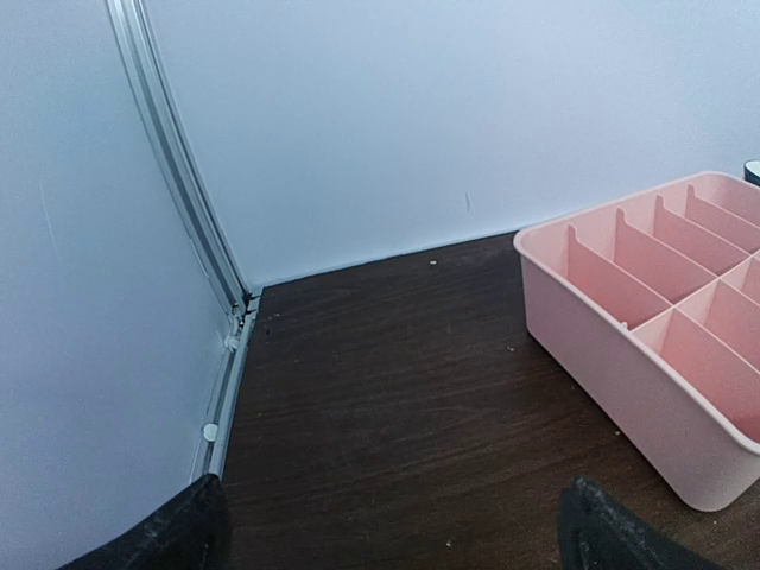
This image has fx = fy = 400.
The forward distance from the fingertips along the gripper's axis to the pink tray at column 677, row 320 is 0.125 m.
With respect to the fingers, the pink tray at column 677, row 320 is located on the right.
